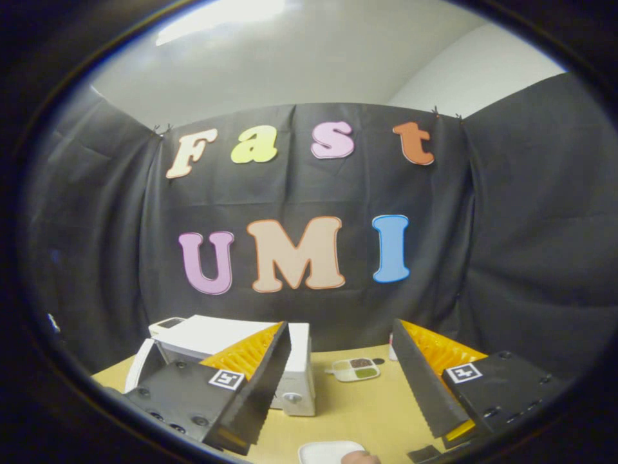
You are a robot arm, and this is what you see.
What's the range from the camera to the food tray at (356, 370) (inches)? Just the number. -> 22.1
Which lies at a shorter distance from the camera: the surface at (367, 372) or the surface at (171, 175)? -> surface at (367, 372)
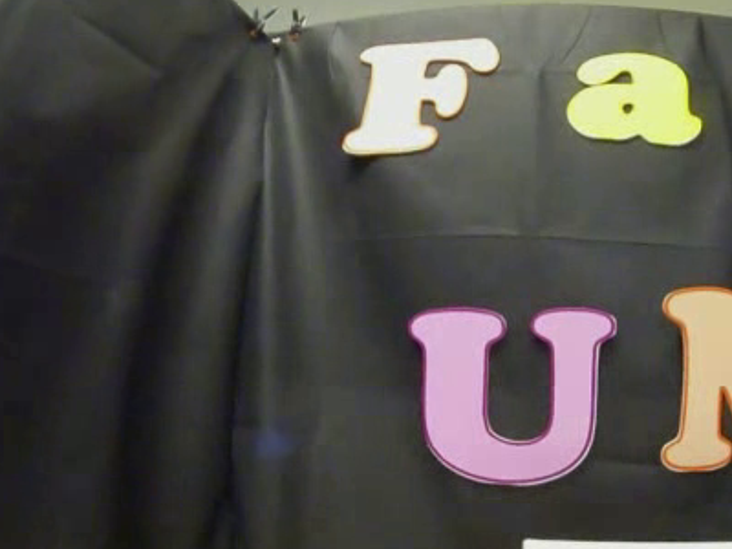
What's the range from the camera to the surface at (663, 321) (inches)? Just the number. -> 30.1
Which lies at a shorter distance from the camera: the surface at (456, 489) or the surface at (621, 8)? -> surface at (456, 489)
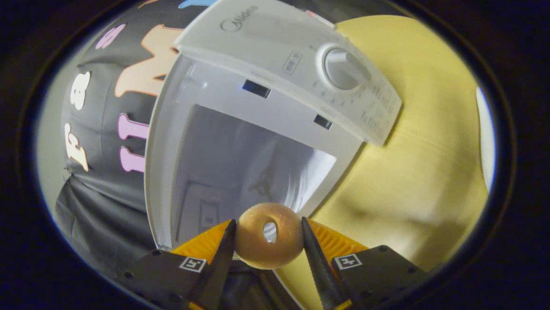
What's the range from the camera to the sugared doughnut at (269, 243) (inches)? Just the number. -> 4.0
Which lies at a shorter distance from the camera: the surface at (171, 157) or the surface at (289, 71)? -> surface at (289, 71)
